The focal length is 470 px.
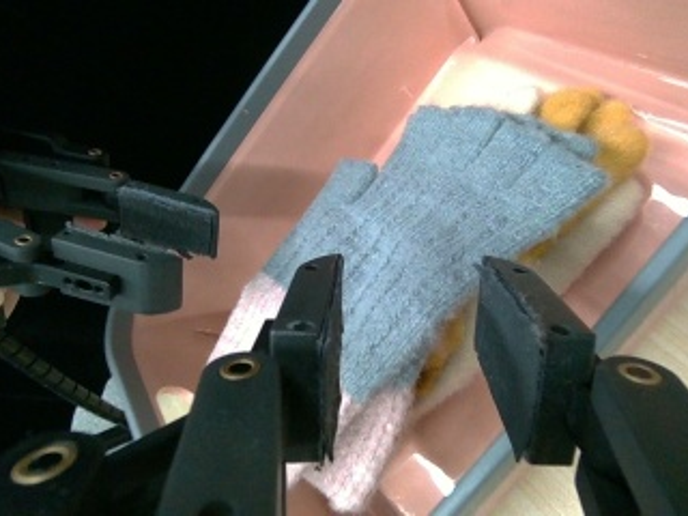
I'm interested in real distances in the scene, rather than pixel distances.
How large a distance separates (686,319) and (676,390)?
0.14 m

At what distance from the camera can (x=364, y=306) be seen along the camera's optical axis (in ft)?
0.51

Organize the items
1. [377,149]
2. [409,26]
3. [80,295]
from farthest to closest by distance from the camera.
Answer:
[377,149] > [409,26] > [80,295]

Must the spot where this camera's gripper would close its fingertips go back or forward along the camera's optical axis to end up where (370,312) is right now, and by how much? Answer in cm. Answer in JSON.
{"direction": "forward", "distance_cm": 4.1}

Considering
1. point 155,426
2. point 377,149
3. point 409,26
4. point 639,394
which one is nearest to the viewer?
point 639,394

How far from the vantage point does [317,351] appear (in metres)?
0.07

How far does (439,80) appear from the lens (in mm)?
272

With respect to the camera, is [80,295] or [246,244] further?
[246,244]

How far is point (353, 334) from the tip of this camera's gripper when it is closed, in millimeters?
48

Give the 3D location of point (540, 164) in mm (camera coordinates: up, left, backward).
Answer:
(29, -61, -142)

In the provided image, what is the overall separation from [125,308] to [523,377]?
139 millimetres

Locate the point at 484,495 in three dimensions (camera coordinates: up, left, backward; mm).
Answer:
(-56, -33, -109)

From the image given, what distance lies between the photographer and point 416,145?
0.19 meters

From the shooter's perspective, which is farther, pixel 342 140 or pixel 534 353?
pixel 342 140

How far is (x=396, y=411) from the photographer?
0.506ft

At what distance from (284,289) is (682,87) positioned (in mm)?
186

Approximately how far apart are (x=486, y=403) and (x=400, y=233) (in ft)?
0.30

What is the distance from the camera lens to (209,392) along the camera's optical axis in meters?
0.06

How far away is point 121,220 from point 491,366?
0.16m

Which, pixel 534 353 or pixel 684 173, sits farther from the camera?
pixel 684 173

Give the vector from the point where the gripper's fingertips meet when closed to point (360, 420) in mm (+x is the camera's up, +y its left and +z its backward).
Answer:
(-49, 8, -47)

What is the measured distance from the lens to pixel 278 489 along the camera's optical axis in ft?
0.16

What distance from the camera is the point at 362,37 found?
23.8cm

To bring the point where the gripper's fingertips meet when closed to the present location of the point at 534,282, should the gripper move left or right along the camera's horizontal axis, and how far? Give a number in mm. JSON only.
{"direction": "right", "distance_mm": 22}

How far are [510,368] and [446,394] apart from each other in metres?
0.11

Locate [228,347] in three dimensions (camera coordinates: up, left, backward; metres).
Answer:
(-0.038, 0.048, -0.199)

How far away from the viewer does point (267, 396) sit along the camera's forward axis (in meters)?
0.06
